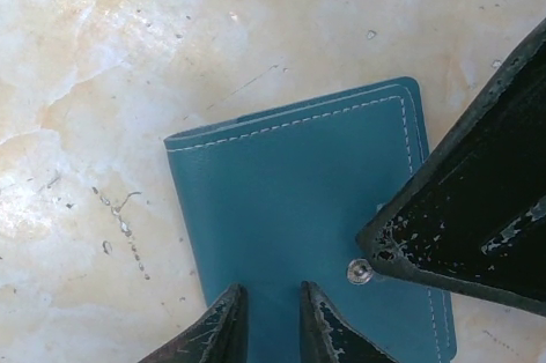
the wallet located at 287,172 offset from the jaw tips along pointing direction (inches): 1.0
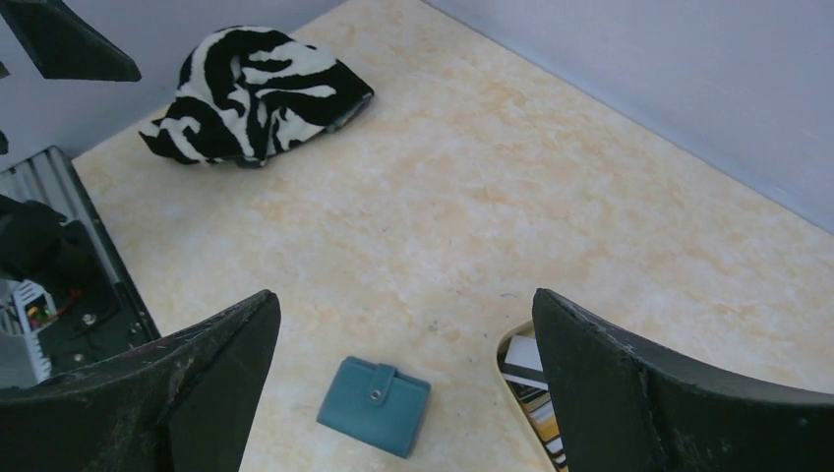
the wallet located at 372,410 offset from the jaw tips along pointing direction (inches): 2.8
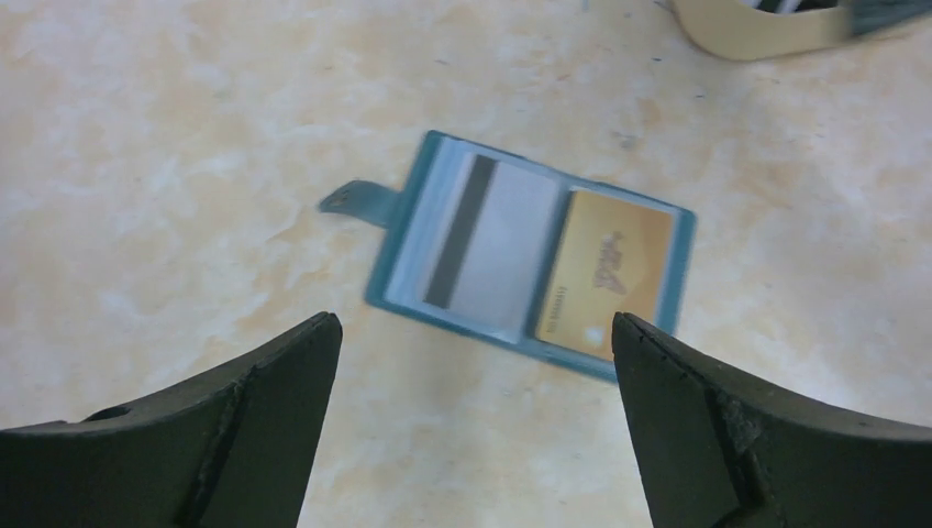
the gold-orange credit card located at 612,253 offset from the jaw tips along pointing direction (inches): 3.3
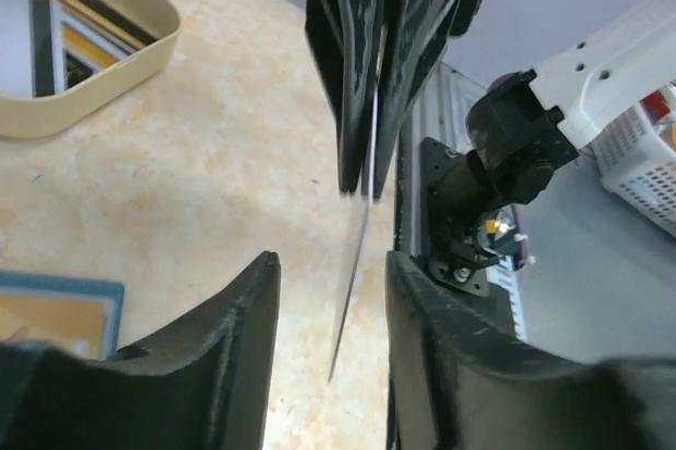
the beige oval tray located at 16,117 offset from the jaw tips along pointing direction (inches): 5.7
